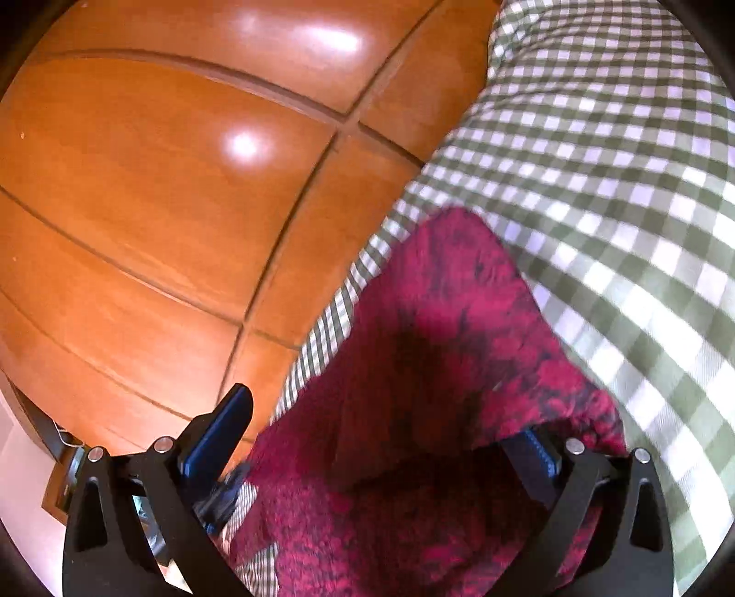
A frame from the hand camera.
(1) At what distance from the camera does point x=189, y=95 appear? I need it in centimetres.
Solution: 27.7
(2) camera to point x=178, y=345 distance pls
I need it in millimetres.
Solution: 510
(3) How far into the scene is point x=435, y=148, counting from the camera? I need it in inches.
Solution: 15.3
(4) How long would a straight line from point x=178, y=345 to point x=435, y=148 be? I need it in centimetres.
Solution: 62.9
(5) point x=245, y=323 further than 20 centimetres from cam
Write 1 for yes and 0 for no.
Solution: 1
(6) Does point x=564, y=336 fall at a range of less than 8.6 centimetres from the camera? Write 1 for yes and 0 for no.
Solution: 0
